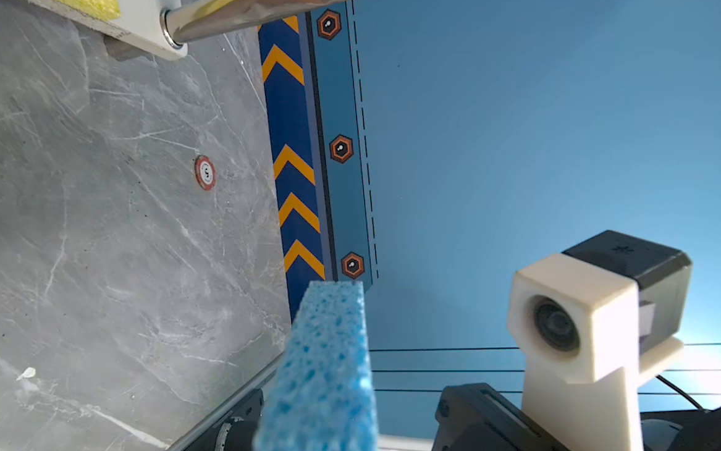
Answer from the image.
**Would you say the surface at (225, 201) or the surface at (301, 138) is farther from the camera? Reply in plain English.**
The surface at (301, 138) is the more distant one.

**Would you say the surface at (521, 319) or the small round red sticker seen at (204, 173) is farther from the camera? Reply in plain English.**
The small round red sticker seen at (204, 173) is the more distant one.

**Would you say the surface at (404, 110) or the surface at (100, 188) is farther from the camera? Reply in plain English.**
The surface at (404, 110) is the more distant one.

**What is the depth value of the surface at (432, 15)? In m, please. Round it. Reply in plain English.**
0.72m from the camera.

